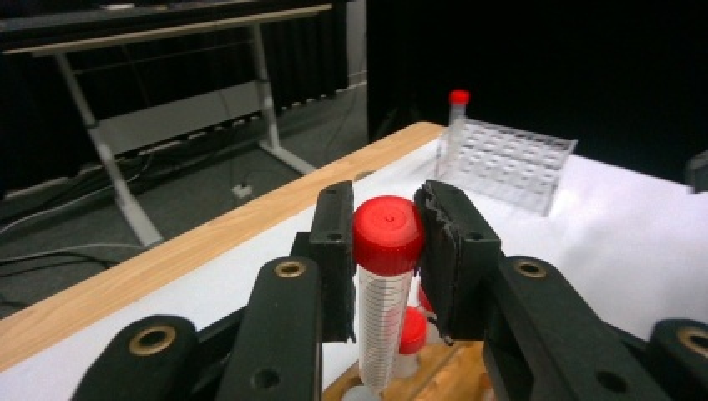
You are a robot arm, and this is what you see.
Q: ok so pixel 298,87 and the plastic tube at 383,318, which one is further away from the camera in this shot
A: pixel 298,87
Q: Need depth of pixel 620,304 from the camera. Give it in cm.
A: 33.5
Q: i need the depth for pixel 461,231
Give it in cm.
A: 7.6
